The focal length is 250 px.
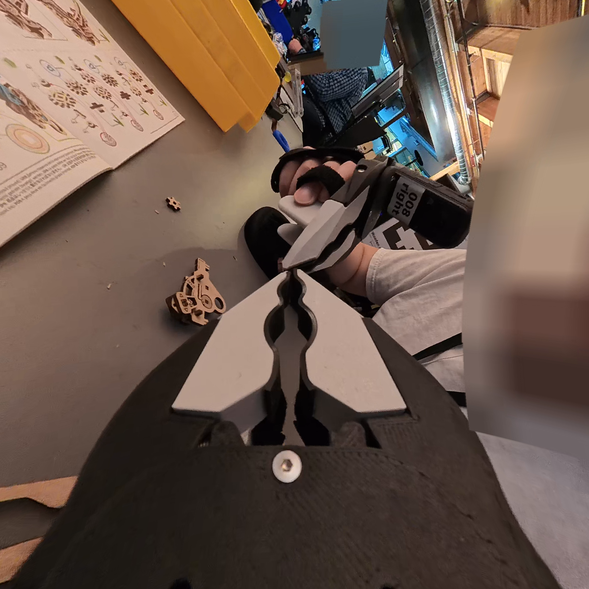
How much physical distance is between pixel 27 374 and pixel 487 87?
7160 mm

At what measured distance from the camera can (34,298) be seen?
0.363 ft

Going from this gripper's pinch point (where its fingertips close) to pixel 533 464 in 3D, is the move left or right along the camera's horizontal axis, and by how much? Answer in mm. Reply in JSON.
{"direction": "right", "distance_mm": 229}

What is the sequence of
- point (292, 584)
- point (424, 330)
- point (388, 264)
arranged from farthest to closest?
point (388, 264)
point (424, 330)
point (292, 584)

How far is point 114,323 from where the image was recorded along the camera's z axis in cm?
13.3

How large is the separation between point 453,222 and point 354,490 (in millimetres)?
234

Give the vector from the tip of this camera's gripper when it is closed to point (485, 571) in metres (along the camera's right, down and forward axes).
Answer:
(0.030, 0.057, -0.115)

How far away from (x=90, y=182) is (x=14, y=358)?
0.114m

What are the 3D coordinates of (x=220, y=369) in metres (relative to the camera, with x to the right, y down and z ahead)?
(-0.023, 0.023, 0.075)

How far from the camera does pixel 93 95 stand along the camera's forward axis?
18.3cm

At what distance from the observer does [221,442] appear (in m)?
0.057

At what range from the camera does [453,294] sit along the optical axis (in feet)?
1.207

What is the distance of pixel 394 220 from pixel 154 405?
2.714 feet

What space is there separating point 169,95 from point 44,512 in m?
0.355

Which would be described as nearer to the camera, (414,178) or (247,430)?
(247,430)

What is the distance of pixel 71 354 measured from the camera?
113mm

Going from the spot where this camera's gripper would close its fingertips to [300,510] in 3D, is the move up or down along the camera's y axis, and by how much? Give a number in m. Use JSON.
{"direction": "down", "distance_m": 0.053}

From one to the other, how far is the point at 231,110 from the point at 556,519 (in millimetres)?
552

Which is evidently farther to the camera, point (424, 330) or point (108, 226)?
point (424, 330)

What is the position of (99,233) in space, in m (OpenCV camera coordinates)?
(-0.116, -0.036, 0.147)

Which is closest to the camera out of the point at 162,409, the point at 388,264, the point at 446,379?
the point at 162,409

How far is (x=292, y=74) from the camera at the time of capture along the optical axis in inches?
40.18

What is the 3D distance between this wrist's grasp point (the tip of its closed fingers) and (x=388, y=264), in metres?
0.361

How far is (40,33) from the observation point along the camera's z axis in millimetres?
169

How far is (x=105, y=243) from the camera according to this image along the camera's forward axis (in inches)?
5.80

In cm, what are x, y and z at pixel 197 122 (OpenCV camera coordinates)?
(-11.9, -21.0, 30.3)

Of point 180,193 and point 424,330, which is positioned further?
point 424,330
